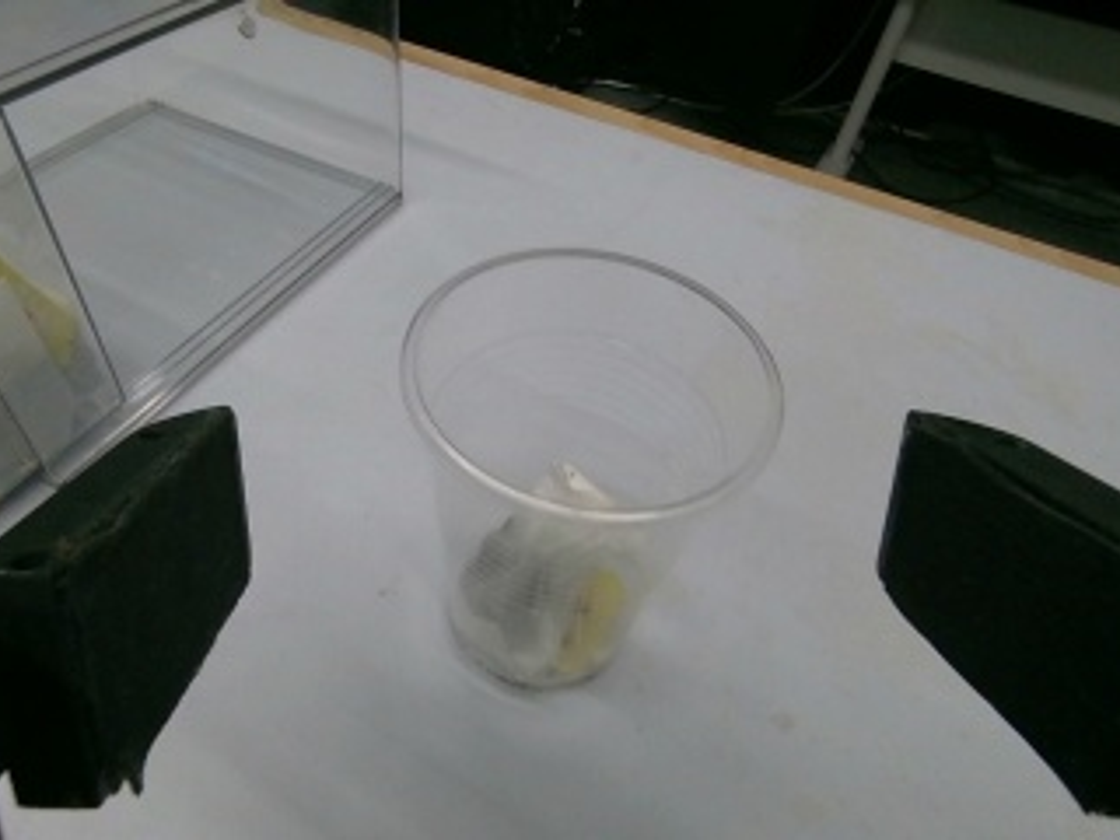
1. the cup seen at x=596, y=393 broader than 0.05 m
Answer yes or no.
Yes
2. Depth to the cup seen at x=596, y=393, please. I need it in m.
0.182 m
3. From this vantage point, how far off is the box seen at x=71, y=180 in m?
0.187 m
